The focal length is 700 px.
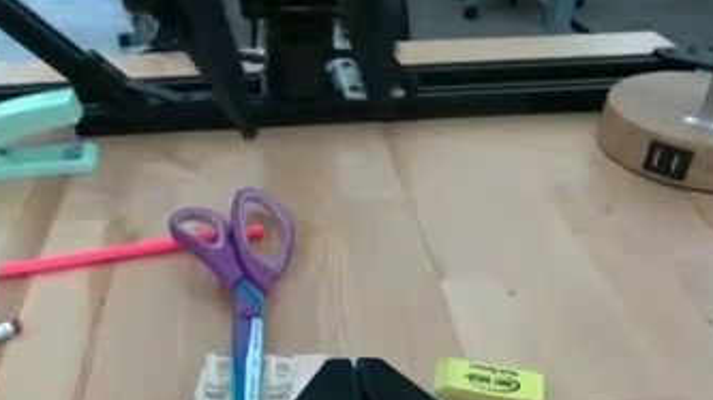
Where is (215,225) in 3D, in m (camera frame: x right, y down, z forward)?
(-0.088, 0.016, 0.420)

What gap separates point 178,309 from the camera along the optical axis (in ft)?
1.195

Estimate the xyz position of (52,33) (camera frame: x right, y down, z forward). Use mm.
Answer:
(-225, -123, 502)

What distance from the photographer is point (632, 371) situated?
0.339m

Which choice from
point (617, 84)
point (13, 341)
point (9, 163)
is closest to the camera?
point (13, 341)

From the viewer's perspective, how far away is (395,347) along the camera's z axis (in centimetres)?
34.7

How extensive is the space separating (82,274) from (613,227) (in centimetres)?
32.4

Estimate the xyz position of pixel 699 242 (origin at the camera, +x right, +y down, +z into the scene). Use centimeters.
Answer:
(20.3, 2.7, 43.5)

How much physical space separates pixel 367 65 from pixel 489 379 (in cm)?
15.4

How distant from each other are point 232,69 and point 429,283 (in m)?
0.191

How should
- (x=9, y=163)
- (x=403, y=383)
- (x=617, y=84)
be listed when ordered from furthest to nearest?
(x=617, y=84) → (x=9, y=163) → (x=403, y=383)

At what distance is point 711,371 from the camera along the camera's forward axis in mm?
341

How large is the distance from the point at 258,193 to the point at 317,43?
0.155 m

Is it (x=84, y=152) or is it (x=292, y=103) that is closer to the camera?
(x=84, y=152)

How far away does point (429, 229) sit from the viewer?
44.1 cm

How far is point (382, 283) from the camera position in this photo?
391 millimetres

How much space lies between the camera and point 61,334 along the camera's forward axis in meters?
0.343

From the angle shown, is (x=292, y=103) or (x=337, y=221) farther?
(x=292, y=103)

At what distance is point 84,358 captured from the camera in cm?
32.9

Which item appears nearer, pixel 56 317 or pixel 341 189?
pixel 56 317

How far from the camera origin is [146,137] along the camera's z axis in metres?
0.541

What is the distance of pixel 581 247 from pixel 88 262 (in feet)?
0.964

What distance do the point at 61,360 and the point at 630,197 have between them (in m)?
0.370
